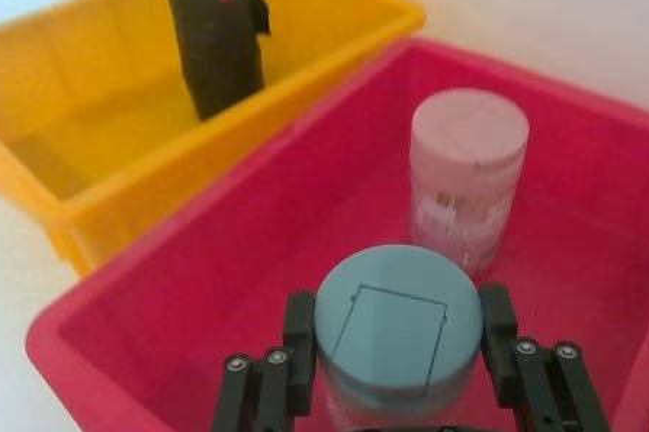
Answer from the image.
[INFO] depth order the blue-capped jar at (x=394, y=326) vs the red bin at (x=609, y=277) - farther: The red bin
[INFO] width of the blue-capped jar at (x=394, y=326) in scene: 0.05 meters
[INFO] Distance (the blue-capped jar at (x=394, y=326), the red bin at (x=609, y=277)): 0.16 meters
